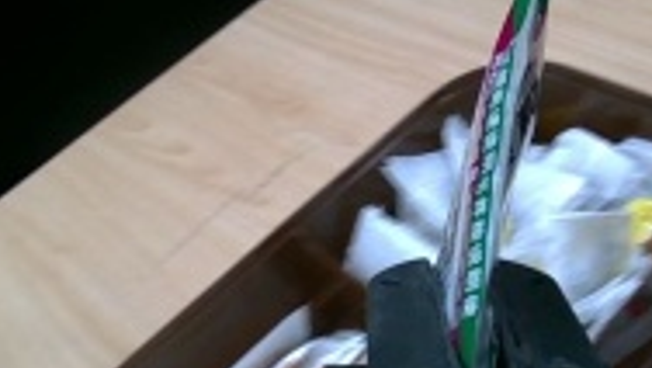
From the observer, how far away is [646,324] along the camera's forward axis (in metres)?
0.251

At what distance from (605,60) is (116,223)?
0.290 metres

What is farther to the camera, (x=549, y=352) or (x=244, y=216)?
(x=244, y=216)

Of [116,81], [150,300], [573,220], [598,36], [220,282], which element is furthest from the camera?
[116,81]

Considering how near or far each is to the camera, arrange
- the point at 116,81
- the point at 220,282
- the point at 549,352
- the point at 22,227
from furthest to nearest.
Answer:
the point at 116,81 → the point at 22,227 → the point at 220,282 → the point at 549,352

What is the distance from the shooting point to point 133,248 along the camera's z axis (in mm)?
426

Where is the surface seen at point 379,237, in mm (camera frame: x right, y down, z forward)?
(22, 22, 303)

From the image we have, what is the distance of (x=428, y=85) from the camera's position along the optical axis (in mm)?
442

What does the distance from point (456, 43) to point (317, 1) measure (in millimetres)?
128

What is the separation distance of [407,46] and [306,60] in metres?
0.067

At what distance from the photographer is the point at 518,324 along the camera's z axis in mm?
85

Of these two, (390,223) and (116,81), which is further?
(116,81)

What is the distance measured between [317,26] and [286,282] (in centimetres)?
26.6

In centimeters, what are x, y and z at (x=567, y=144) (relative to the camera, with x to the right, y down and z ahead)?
(10.0, -1.6, 30.8)

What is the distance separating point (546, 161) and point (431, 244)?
62 millimetres

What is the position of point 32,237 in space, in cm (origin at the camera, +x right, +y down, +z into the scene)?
(-17.3, 3.3, 46.5)

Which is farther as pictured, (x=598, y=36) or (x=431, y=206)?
(x=598, y=36)

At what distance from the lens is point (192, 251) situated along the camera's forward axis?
16.10 inches

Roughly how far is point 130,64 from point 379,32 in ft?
2.294

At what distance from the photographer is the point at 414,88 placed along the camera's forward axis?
0.445 m

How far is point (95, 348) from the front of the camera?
0.383 metres

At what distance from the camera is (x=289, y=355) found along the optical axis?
11.41 inches

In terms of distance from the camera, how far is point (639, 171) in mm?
287
